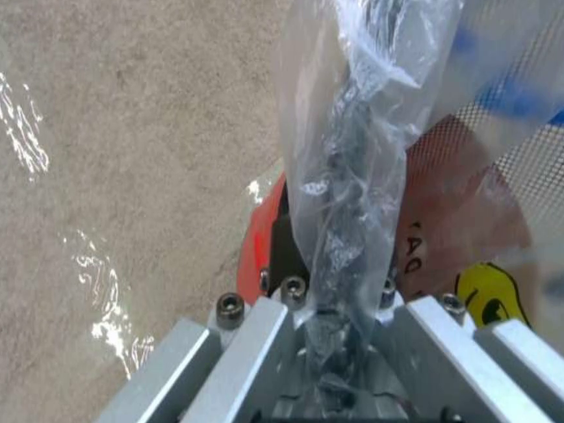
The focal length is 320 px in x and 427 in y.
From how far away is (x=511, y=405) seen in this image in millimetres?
60

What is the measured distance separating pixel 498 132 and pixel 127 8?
482 mm

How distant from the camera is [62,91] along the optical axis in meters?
0.419

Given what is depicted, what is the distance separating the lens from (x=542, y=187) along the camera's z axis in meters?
0.186

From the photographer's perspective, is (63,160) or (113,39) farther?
(113,39)

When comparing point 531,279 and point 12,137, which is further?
point 12,137

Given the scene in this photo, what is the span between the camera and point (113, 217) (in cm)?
40.3

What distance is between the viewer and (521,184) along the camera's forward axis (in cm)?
19.2

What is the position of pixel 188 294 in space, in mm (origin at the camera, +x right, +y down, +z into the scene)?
(-118, 78, 404)

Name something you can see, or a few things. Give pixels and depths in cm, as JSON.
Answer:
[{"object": "crinkled bag", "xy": [346, 173], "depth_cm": 9.4}]

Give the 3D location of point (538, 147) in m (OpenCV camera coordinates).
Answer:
(0.148, -0.028, 0.180)

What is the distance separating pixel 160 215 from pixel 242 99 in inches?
6.72

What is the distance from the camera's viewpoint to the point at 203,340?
82 millimetres

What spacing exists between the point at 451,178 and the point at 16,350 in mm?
456

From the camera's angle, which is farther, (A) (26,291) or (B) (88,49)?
(B) (88,49)

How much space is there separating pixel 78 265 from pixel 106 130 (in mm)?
134

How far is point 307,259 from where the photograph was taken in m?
0.098

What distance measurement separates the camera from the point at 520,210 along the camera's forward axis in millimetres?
196
